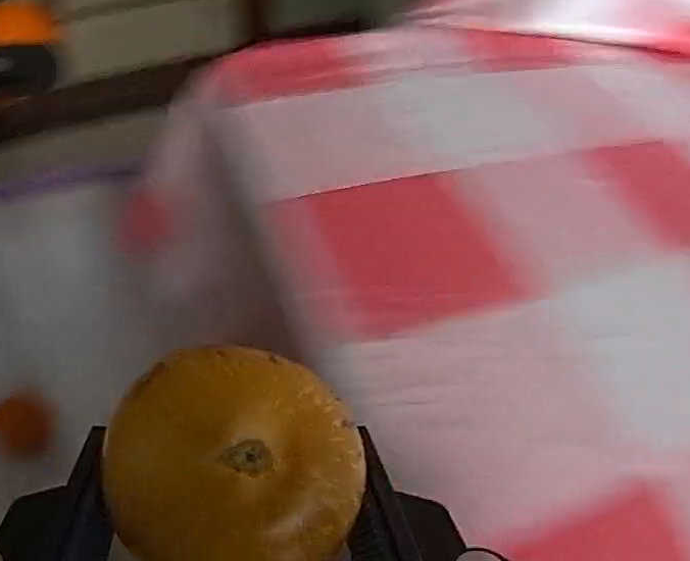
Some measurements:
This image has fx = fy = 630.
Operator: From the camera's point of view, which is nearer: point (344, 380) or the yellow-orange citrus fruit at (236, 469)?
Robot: yellow-orange citrus fruit at (236, 469)
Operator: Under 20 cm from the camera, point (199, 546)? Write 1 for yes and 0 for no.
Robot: 1
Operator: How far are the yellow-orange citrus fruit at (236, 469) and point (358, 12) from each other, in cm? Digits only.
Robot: 154
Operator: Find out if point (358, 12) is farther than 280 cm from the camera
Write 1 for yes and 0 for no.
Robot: 0
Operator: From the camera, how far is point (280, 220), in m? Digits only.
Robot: 0.19
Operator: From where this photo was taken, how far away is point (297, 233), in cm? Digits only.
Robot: 18
